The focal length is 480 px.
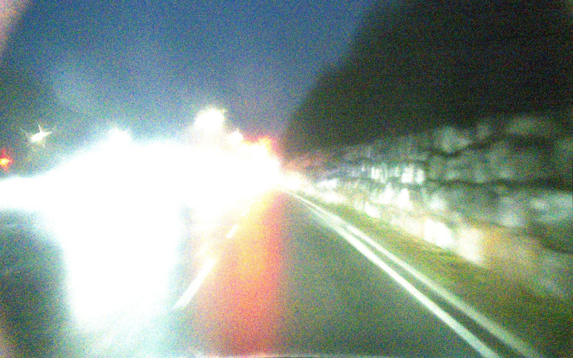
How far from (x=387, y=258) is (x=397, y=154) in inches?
224

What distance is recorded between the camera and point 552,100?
13091mm

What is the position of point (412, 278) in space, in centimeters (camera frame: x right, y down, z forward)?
(180, 145, 716)

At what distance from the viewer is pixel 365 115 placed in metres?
30.9

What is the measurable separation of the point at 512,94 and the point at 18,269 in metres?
13.7

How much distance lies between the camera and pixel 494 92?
16.0 meters

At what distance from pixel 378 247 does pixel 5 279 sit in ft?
21.9

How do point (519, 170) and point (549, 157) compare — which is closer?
point (549, 157)

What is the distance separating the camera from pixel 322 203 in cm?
2339

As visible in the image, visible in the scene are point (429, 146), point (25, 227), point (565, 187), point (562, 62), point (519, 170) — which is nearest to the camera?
point (565, 187)

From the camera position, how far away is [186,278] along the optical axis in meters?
6.97

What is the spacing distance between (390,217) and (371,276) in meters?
6.50

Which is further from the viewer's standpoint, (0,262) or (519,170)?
(0,262)

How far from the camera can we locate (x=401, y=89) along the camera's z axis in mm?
23254

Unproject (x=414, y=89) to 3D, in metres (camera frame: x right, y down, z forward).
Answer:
(5.95, -4.02, 23.30)

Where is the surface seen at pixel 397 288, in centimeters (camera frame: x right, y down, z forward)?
(151, 152, 686)

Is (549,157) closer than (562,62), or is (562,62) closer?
(549,157)

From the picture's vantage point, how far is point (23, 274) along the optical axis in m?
7.28

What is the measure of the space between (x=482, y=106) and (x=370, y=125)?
13.5 m

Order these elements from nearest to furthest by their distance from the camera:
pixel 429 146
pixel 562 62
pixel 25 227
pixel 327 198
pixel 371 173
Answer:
1. pixel 429 146
2. pixel 562 62
3. pixel 25 227
4. pixel 371 173
5. pixel 327 198

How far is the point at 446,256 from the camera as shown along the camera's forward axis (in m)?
8.08

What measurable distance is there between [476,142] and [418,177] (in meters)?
2.99

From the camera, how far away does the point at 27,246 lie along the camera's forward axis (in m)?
9.85
